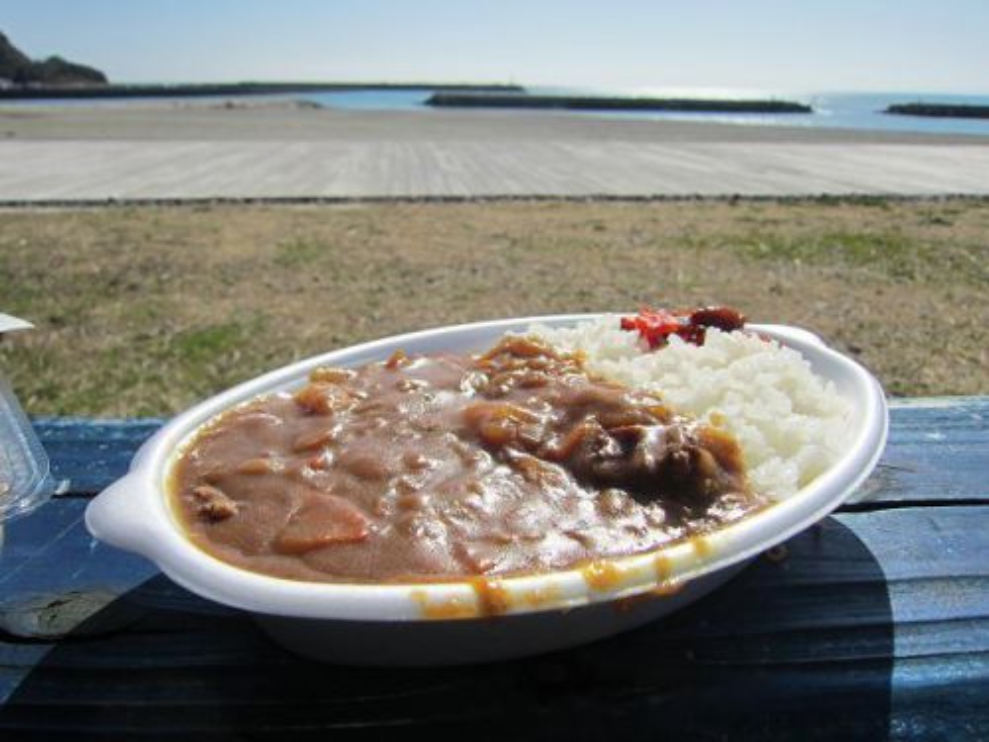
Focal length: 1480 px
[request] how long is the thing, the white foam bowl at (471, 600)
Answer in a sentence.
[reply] It measures roughly 20.4 cm.
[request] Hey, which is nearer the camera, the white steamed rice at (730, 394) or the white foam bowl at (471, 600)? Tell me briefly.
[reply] Closer: the white foam bowl
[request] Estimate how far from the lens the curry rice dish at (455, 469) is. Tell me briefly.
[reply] 44.4 cm or so.
